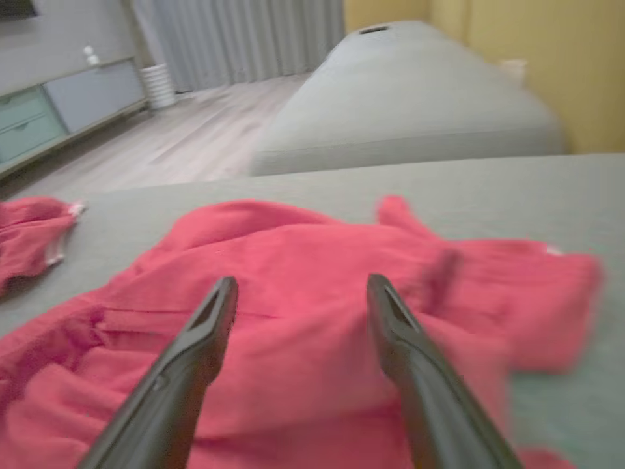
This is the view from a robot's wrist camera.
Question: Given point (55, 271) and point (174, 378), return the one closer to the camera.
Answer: point (174, 378)

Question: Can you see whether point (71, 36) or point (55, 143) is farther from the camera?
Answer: point (71, 36)

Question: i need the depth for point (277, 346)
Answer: ~11.3 cm

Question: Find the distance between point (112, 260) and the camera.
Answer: ~27.6 cm

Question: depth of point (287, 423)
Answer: ~11.5 cm

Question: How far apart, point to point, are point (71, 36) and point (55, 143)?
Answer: ~113.3 cm

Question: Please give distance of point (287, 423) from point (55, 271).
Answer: ~28.1 cm

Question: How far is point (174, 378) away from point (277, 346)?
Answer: ~5.1 cm

